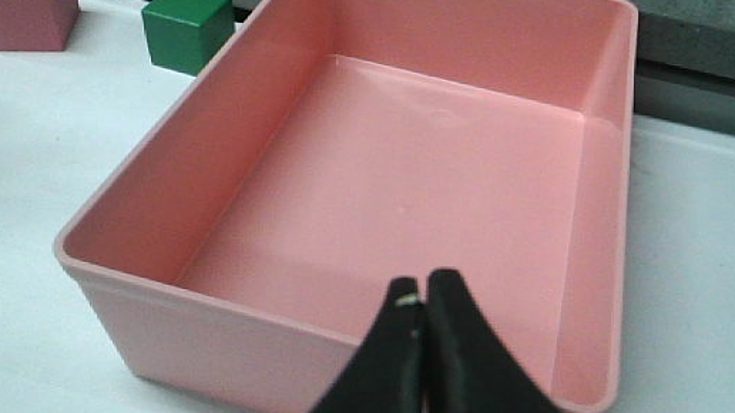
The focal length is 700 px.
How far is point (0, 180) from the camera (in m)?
0.453
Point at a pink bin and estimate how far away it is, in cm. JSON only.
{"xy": [412, 116], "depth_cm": 53.6}
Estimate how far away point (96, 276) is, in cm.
29.3
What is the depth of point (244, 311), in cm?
28.2
